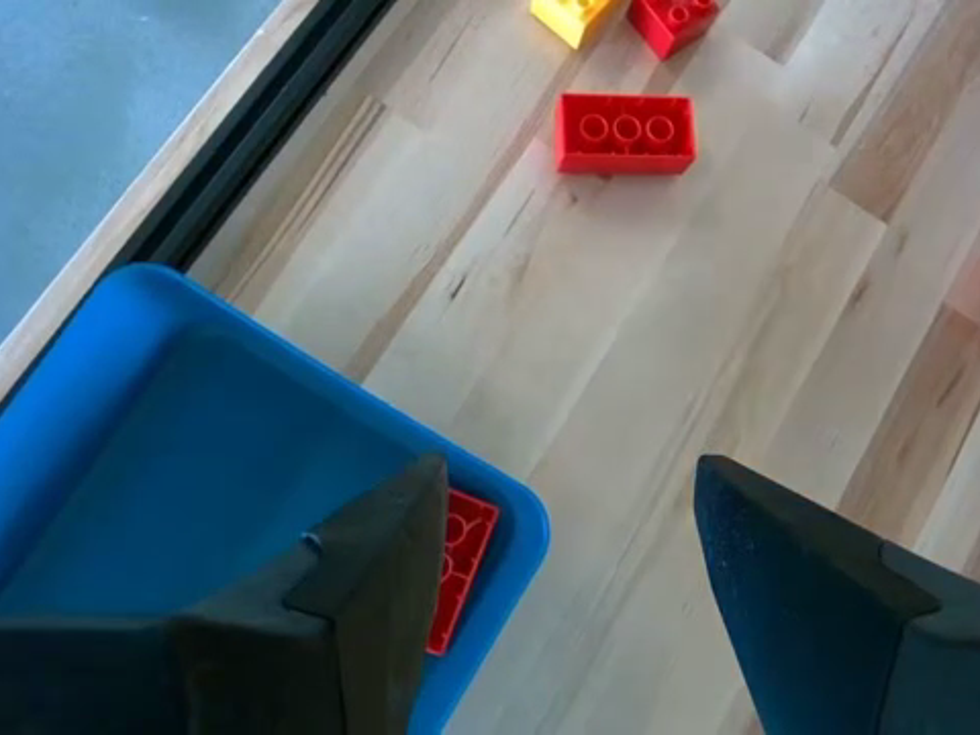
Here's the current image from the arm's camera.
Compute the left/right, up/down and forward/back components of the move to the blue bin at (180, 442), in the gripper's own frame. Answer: left 16.3cm, then down 7.3cm, then forward 16.8cm
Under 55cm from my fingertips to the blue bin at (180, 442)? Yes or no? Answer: yes
